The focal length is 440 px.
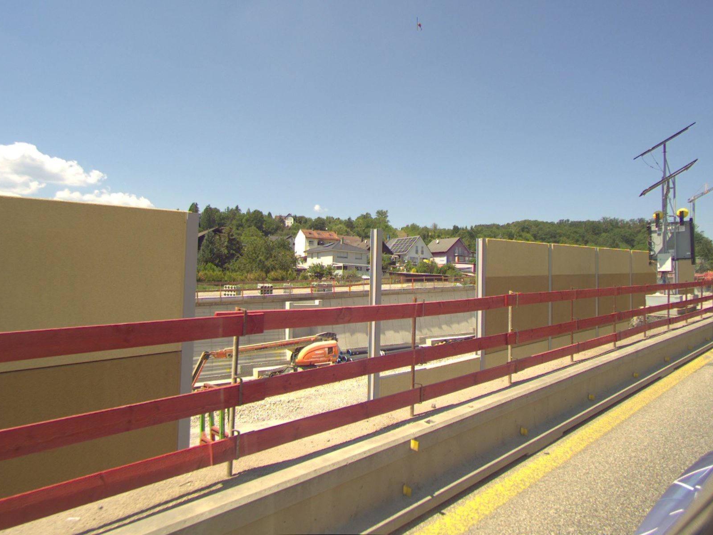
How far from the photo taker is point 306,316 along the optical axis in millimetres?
36451

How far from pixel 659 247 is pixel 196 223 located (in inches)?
665

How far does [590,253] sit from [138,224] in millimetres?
19754

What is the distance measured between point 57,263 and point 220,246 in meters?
74.8

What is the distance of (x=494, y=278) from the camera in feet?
50.0

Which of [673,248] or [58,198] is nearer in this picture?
[58,198]

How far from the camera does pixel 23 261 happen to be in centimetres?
633

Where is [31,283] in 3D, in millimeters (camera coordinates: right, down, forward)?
(-4880, 237, 6383)

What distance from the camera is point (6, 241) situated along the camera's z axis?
20.3ft

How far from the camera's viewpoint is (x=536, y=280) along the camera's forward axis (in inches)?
681

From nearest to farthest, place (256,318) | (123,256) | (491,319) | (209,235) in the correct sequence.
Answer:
(123,256), (491,319), (256,318), (209,235)

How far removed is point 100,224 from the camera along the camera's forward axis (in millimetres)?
7042

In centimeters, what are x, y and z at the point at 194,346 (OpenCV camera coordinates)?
(-1096, 512, 2935)

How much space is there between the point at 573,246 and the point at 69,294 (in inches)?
751

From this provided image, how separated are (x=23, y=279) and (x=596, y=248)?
73.0 ft

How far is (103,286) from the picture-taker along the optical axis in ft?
23.2

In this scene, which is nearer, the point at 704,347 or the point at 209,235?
the point at 704,347

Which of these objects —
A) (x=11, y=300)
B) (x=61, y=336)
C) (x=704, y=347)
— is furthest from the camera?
(x=704, y=347)

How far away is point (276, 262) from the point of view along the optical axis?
230 ft

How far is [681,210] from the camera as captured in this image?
16.6 metres

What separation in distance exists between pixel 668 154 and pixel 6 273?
19.7m

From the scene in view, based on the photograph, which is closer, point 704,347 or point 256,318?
point 704,347

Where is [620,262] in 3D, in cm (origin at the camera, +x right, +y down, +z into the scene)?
(1350, -23, 2351)
